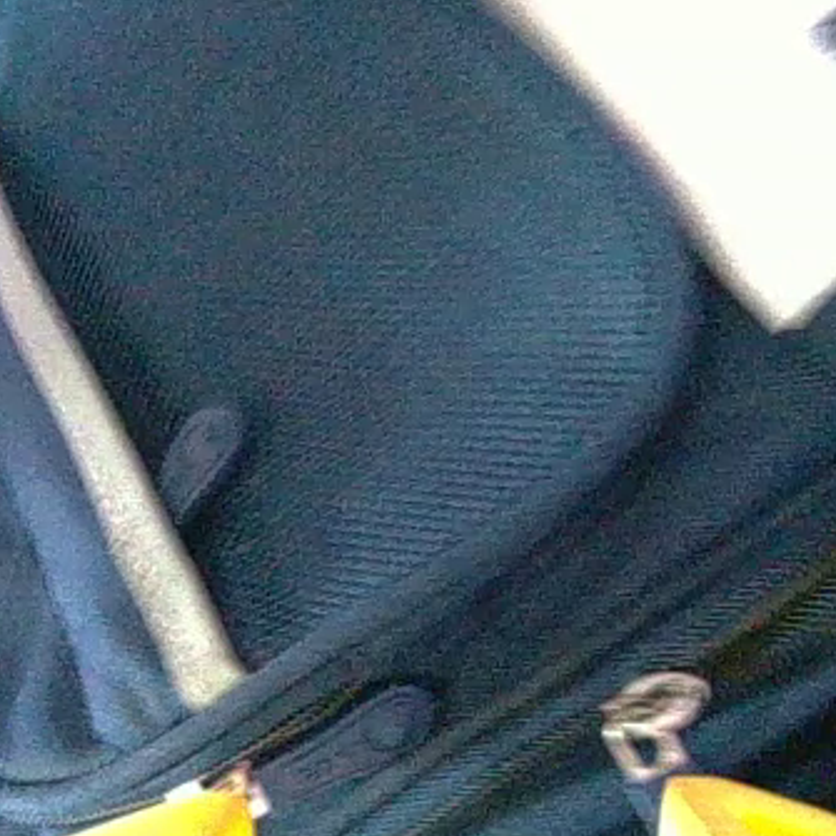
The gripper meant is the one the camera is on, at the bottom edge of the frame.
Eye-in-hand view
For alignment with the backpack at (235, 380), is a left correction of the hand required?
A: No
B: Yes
B
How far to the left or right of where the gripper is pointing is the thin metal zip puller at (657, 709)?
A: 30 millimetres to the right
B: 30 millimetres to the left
A
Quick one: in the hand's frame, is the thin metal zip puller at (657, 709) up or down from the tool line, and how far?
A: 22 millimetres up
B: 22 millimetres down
B
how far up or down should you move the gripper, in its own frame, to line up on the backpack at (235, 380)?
12 millimetres up
